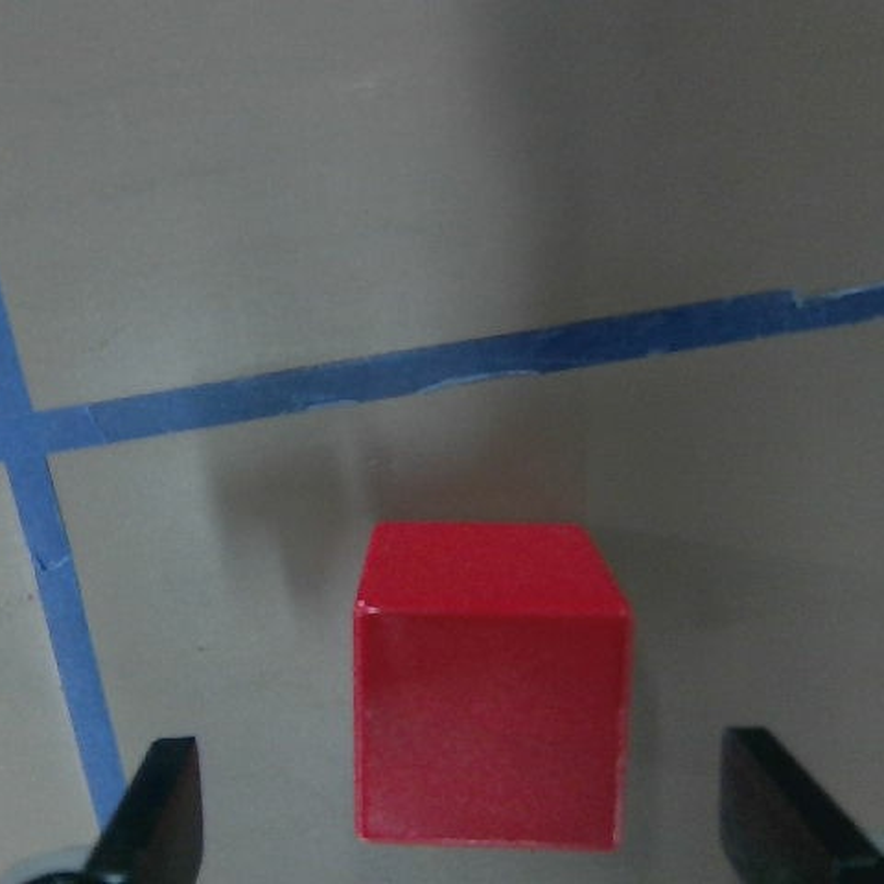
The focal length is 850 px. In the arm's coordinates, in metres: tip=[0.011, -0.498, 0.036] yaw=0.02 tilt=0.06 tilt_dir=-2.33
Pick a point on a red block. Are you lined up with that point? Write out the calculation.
Red block: at (490, 627)
Where the gripper would land: (454, 751)
Error right in the image ≈ 0.007 m
Error up in the image ≈ 0.028 m
Image right, in the arm's axes = (cos(yaw), sin(yaw)) = (cos(0.02), sin(0.02)) = (1.000, 0.020)
Image up, in the arm's axes = (-sin(yaw), cos(yaw)) = (-0.020, 1.000)
Move = error right × image right + error up × image up = 0.007 × (1.000, 0.020) + 0.028 × (-0.020, 1.000) = (0.006, 0.028) m
New position = tip + move = (0.011, -0.498) + (0.006, 0.028) = (0.017, -0.470) m
Length of the move = √(0.006² + 0.028²) = 0.029 m
Lined up (within 0.02 m)? 0.029 ≥ 0.02, so no
